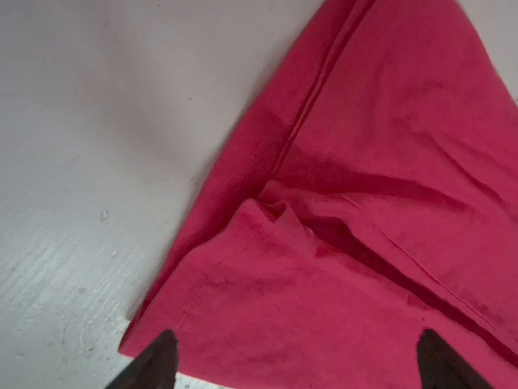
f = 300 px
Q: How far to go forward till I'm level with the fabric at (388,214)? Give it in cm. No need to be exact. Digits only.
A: 8
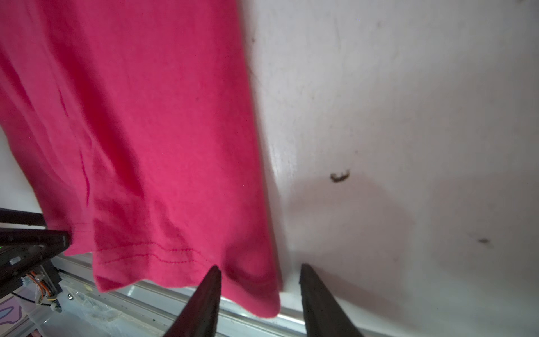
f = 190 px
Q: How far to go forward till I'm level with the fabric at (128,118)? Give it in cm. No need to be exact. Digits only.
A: 4
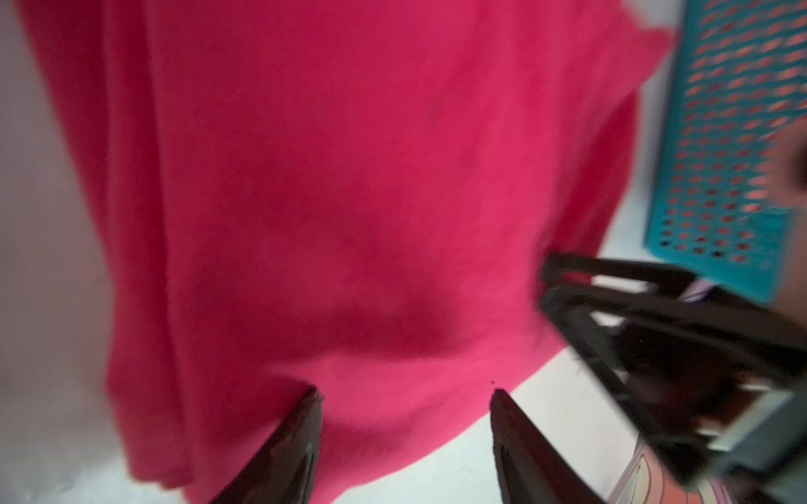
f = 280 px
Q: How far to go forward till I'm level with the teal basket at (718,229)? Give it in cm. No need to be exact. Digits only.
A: 17
